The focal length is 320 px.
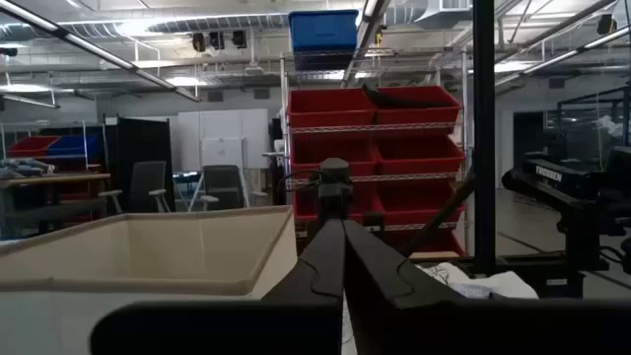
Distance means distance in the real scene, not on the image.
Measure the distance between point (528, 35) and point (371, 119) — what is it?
3673 millimetres

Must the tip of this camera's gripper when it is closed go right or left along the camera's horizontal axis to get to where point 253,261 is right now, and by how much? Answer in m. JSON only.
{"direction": "left", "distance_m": 0.106}

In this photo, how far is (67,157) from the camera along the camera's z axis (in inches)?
171.64

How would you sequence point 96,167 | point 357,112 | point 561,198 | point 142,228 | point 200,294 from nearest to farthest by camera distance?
point 200,294 → point 142,228 → point 561,198 → point 357,112 → point 96,167

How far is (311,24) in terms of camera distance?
7.071 ft

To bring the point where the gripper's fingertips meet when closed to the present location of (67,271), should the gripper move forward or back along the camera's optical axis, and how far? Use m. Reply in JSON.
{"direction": "forward", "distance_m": 0.278}

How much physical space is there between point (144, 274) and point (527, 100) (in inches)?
239.38

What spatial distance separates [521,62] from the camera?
4.850 meters

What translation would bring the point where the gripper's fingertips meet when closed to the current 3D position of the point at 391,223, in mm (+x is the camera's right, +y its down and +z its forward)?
(496, 272, 2083)

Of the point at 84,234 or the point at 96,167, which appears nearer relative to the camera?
the point at 84,234

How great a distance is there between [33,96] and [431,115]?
612.6 centimetres

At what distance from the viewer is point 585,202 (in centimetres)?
73.9

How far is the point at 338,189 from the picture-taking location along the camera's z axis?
1.943ft

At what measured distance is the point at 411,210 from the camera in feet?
7.421

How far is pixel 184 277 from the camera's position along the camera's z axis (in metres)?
0.489

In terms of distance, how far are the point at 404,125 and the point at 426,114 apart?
0.535 feet

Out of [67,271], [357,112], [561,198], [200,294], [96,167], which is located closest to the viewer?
[200,294]

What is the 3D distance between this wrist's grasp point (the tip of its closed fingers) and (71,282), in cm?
22.5

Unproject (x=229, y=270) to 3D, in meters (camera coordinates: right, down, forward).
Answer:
(-0.134, 0.135, 0.481)

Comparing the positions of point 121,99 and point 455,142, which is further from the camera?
point 121,99

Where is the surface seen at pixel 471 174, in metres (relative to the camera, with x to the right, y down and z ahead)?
(0.359, -0.016, 0.743)

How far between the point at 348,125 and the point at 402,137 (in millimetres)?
401

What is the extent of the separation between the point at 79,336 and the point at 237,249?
260mm

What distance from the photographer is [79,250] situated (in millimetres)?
411

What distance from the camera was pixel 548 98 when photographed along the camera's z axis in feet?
16.713

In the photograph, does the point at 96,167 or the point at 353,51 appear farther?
the point at 96,167

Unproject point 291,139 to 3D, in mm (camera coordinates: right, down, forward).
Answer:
(-191, -295, 2285)
